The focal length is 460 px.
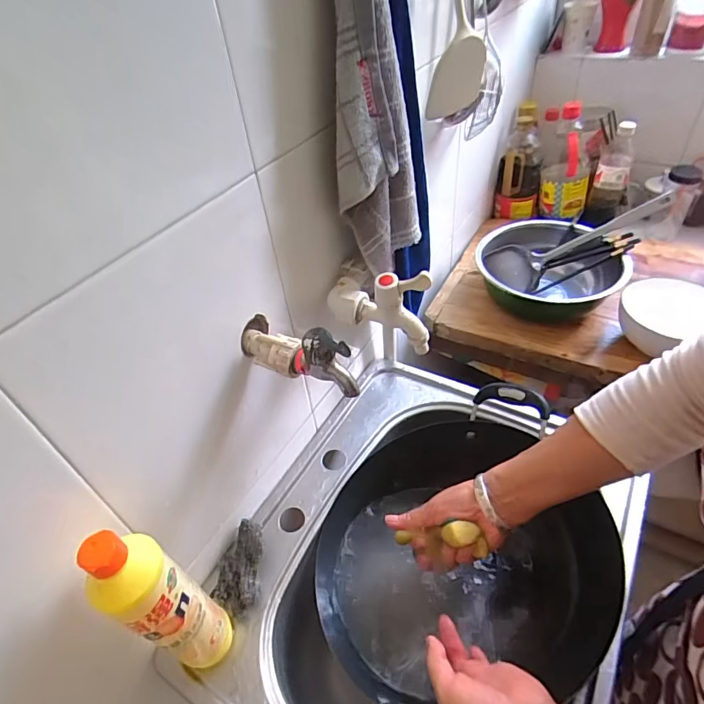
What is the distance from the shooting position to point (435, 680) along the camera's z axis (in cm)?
37.6

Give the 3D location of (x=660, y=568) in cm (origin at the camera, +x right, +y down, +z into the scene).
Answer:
(80.4, 56.4, 120.9)

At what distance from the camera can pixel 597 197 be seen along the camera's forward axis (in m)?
1.05

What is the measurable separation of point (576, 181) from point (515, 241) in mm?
284

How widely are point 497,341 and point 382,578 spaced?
454mm

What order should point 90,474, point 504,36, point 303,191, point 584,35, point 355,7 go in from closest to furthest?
point 90,474
point 355,7
point 303,191
point 504,36
point 584,35

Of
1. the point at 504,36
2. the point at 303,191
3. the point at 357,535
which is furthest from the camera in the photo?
the point at 504,36

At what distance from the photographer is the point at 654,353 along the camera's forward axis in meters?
0.79

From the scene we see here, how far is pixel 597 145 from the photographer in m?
1.07

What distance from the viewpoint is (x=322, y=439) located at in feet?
2.14

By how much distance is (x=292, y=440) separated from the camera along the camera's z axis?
63.0 cm

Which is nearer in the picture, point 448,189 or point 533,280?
point 533,280

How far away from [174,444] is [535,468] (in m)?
0.35

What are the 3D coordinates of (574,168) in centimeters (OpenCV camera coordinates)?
(49.8, -41.1, 103.7)

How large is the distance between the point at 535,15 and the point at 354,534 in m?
1.10

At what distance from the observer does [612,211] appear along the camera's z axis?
1.08 m

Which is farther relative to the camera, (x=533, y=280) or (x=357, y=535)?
(x=533, y=280)

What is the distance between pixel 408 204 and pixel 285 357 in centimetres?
21.7

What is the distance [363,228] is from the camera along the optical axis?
51.8cm

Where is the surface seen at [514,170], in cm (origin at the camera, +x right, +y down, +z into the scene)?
(37.2, -41.5, 106.4)

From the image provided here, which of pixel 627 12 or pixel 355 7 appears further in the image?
pixel 627 12

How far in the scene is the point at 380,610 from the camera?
1.757ft

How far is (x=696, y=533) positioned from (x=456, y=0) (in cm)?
119.8
